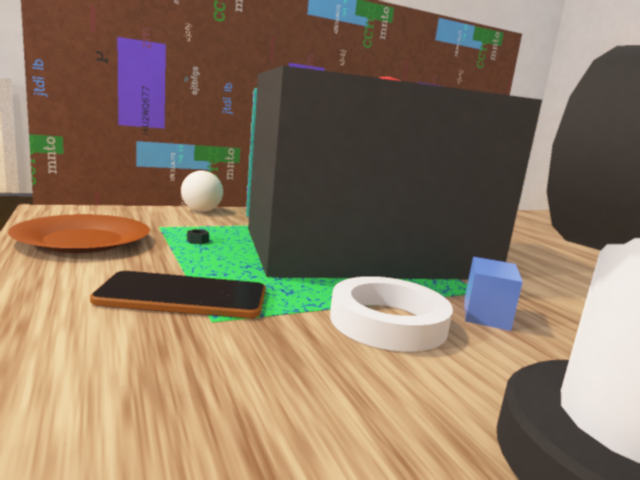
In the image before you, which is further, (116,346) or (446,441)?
(116,346)

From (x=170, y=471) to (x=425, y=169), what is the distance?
396 millimetres

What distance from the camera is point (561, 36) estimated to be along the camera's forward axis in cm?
400.4

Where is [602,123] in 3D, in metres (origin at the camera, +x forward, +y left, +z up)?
(0.217, -0.131, 0.054)

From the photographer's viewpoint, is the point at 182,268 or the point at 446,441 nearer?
the point at 446,441

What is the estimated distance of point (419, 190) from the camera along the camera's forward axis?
1.729ft

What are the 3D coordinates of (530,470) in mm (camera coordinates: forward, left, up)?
(244, -110, -120)

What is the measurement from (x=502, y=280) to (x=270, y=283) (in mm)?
231

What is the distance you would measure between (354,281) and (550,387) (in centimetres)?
20.9

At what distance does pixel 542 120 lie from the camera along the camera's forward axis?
165.02 inches

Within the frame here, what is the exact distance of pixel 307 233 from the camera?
0.509m

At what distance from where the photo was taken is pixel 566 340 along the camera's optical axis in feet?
1.441

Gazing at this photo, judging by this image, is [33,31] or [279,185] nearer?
[279,185]

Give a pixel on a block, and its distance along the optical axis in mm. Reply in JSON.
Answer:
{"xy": [492, 293], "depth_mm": 443}

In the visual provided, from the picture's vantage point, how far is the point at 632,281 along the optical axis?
0.224m

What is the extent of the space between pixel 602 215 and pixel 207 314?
1.005 ft

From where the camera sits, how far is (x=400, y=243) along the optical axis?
0.540 meters

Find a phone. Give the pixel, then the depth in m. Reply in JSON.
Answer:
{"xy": [181, 294], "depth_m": 0.425}

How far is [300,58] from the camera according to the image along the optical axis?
106.7 centimetres
